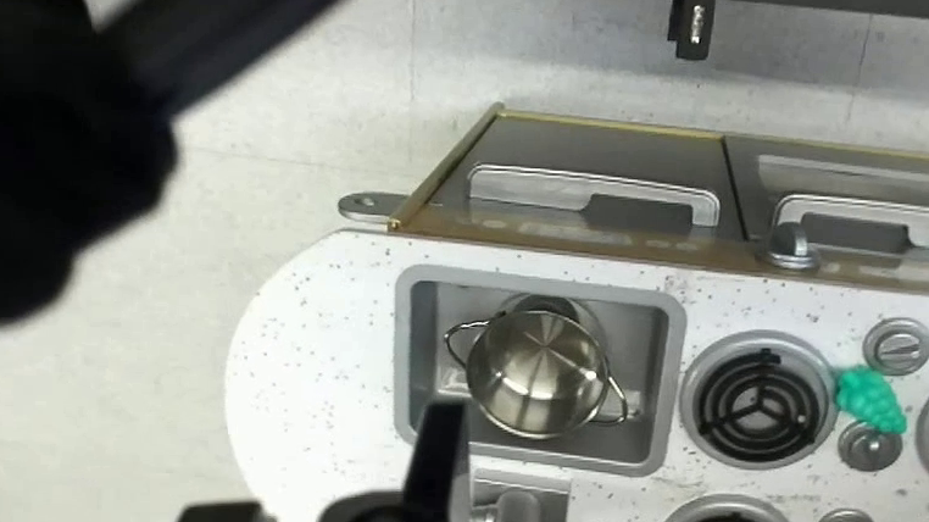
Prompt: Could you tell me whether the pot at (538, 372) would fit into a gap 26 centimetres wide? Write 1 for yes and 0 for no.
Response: 1

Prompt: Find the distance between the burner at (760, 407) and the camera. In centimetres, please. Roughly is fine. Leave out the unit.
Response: 78

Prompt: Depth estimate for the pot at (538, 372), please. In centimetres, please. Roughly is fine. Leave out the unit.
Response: 84

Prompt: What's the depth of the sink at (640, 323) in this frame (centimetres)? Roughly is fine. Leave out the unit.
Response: 80

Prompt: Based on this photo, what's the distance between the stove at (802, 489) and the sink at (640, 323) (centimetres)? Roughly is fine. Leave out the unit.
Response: 21

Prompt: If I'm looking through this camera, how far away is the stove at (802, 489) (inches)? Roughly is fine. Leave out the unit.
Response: 32

